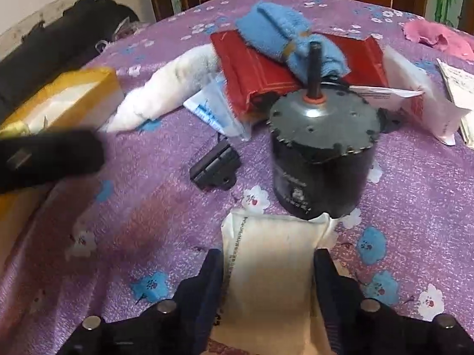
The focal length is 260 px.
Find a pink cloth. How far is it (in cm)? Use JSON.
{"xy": [448, 40], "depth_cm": 30.8}
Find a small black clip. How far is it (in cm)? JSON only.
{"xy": [214, 166], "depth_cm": 15.6}
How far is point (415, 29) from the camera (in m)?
0.363
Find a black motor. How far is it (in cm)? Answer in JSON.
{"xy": [321, 165], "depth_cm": 11.5}
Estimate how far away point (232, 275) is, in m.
0.119
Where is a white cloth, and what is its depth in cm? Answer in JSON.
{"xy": [167, 88], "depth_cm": 20.9}
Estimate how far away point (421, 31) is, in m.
0.353
